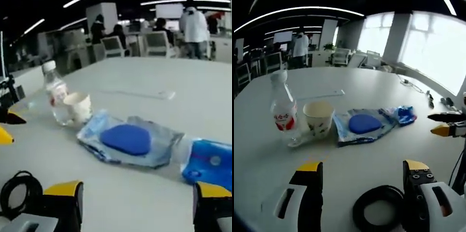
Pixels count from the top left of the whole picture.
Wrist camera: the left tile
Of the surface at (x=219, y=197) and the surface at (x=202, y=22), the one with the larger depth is the surface at (x=202, y=22).
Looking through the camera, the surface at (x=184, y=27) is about 2.2 meters away.
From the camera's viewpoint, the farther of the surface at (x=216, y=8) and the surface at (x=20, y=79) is the surface at (x=216, y=8).
